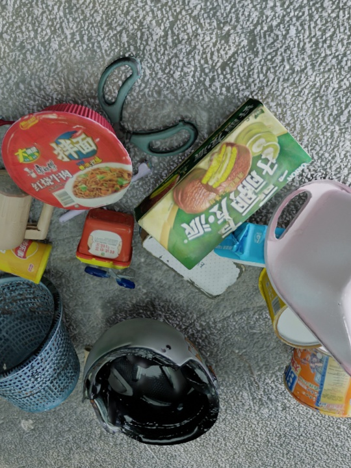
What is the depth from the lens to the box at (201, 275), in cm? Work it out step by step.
Edges: (140, 233), (237, 280)
Actual span parallel to the image plane ≈ 17.4 cm
Span in pixels = √((237 − 140)² + (280 − 233)²) = 108 px
Focal length ≈ 600 px
Distance = focal length × actual span / span in pixels = 600 × 17.4 / 108 = 96.7 cm
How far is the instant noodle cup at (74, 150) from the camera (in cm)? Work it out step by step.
Edges: (2, 158), (130, 158)
Actual span parallel to the image plane ≈ 18.9 cm
Span in pixels = 130 − 2 = 128 px
Distance = focal length × actual span / span in pixels = 600 × 18.9 / 128 = 88.6 cm
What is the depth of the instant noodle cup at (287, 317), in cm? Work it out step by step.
Edges: (262, 270), (323, 351)
Actual span parallel to the image plane ≈ 16.5 cm
Span in pixels = √((323 − 262)² + (351 − 270)²) = 101 px
Distance = focal length × actual span / span in pixels = 600 × 16.5 / 101 = 98.0 cm
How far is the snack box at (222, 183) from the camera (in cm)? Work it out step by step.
Edges: (159, 244), (283, 125)
Actual span parallel to the image plane ≈ 24.7 cm
Span in pixels = √((283 − 159)² + (244 − 125)²) = 172 px
Distance = focal length × actual span / span in pixels = 600 × 24.7 / 172 = 86.2 cm
